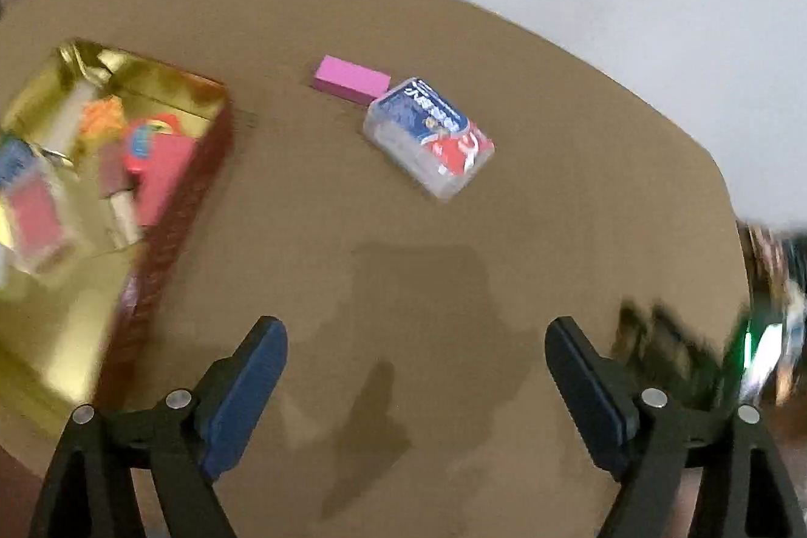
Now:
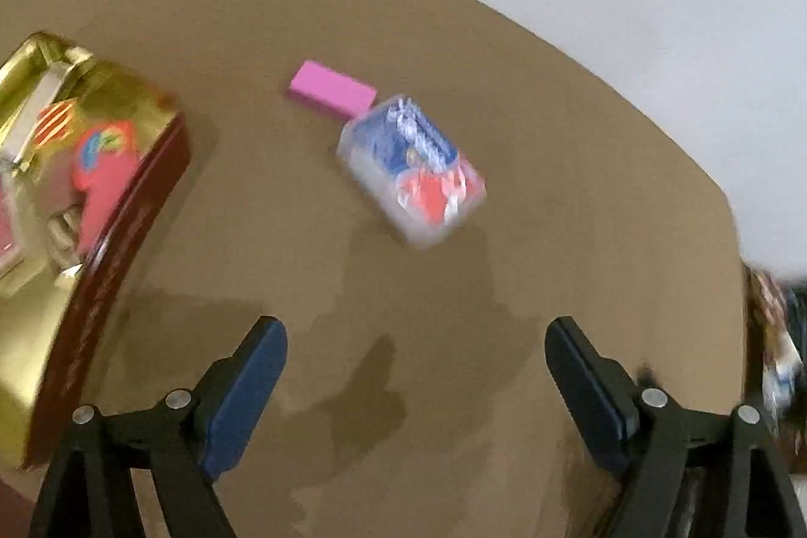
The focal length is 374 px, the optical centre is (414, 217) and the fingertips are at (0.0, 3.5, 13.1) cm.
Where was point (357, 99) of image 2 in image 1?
[374, 84]
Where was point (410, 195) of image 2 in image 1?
[433, 154]
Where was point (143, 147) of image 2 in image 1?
[194, 132]
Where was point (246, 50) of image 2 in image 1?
[268, 52]
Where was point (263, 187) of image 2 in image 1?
[301, 163]
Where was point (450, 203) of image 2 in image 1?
[467, 158]
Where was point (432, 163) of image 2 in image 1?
[448, 129]
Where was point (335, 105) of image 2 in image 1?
[356, 91]
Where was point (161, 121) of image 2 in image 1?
[208, 109]
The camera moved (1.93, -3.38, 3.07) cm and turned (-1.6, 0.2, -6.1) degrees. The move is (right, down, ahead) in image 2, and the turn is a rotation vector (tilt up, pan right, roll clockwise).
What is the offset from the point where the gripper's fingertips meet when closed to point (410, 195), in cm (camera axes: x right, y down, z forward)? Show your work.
Match in image 1: (433, 154)
Lens distortion: small
With the camera's turn undone = (433, 154) rotated by (1.6, -0.2, 6.1) degrees = (439, 146)
Shift in y = 146 - 195 = -49 px
Pixels from centre = 146 - 217 = -71 px
Depth = (focal length * move down - pixels from centre * move ahead) / shift = (374 * (-3.38) - (-71) * 3.07) / (-49) = (-1264.12 - (-217.97)) / (-49) = -1046.15 / (-49) = 21.4 cm
Right of the camera = (x - centre x) * depth / focal length = (410 - 414) * 21.4 / 374 = -0.2 cm
Down from the camera = (y - centre y) * depth / focal length = (195 - 217) * 21.4 / 374 = -1.3 cm
Offset = (right, down, depth) - fingertips = (-0.2, -1.3, 21.4) - (0.0, 3.5, 13.1) = (-0.2, -4.8, 8.3) cm
Between the fingers? no
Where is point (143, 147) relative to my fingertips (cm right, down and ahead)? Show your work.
Match in image 1: (194, 132)
Lens distortion: too large to triangulate
Estimated depth ≈ 15.9 cm
Right of the camera ≈ -14.5 cm
Down from the camera ≈ -3.8 cm
Offset = (right, down, depth) - fingertips = (-14.5, -3.8, 15.9) - (0.0, 3.5, 13.1) = (-14.5, -7.3, 2.8) cm
Between the fingers? no
